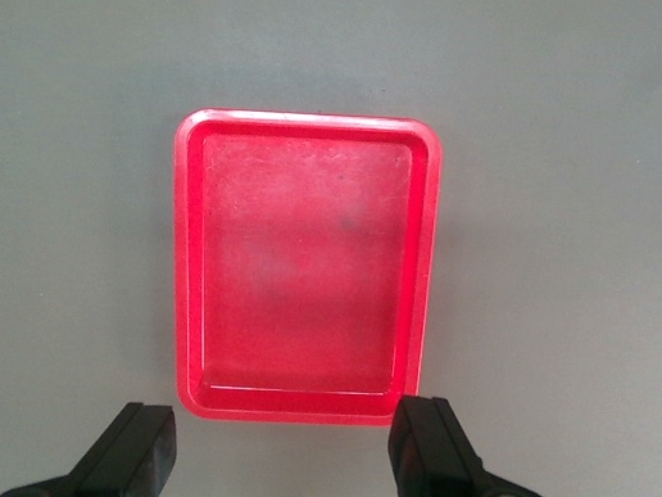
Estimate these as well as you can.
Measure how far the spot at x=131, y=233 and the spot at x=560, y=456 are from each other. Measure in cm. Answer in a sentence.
The actual distance between the spot at x=131, y=233 and the spot at x=560, y=456 is close to 57.1 cm.
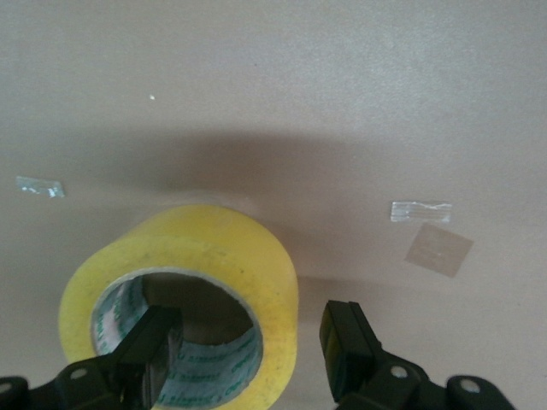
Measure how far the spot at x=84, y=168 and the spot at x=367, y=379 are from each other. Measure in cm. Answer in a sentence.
The actual distance between the spot at x=84, y=168 and the spot at x=367, y=379 is close to 17.3 cm.
